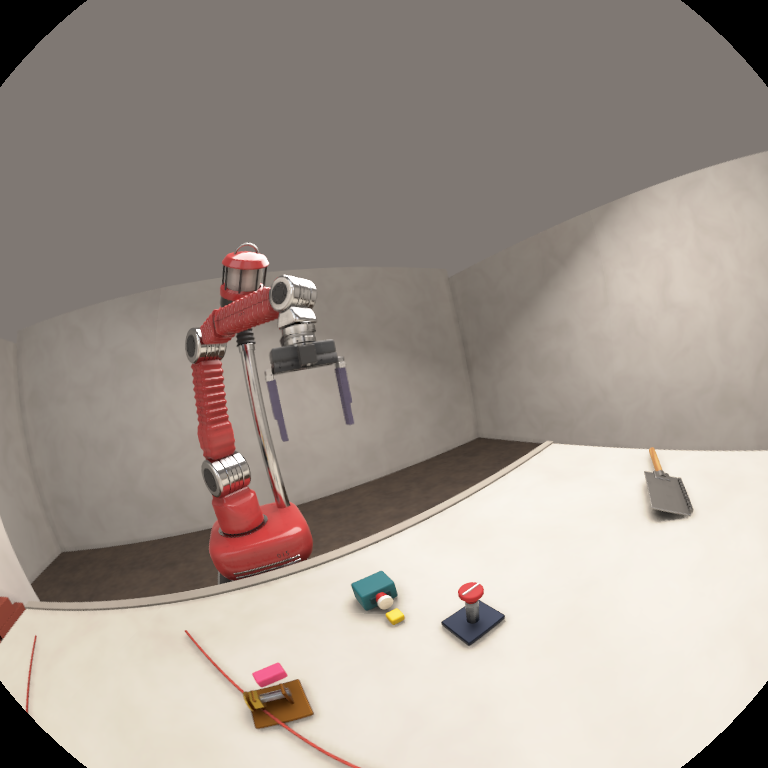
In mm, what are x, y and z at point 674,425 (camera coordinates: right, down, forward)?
(2700, 386, 1740)

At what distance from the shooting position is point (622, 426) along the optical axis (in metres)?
2.26

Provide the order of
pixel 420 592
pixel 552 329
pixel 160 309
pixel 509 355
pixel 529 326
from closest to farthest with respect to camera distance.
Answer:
1. pixel 420 592
2. pixel 160 309
3. pixel 552 329
4. pixel 529 326
5. pixel 509 355

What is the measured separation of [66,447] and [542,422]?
5495 mm

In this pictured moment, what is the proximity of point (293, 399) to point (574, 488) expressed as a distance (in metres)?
2.75

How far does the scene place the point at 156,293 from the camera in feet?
7.64

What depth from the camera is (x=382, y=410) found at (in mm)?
3498

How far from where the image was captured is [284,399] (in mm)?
2965

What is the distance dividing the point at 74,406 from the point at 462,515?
3614mm

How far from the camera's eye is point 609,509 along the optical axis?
57.8 cm

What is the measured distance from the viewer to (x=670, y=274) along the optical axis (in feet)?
5.08

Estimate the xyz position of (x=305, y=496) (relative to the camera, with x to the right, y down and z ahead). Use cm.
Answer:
(-86.6, 124.1, 298.8)

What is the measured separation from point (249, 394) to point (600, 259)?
3.12 metres

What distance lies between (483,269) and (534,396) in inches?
69.61

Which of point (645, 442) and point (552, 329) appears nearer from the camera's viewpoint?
point (645, 442)

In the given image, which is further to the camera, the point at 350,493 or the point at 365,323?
the point at 365,323

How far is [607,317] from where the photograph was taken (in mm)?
2242

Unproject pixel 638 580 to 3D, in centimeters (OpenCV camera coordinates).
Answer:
(48.8, 37.7, 31.4)

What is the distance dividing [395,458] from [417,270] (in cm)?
256.2

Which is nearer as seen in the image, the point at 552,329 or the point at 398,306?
the point at 552,329

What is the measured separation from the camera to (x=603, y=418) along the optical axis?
2.46 metres

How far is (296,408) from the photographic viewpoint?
3.02 meters

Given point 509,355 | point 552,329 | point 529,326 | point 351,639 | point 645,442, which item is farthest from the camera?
point 509,355
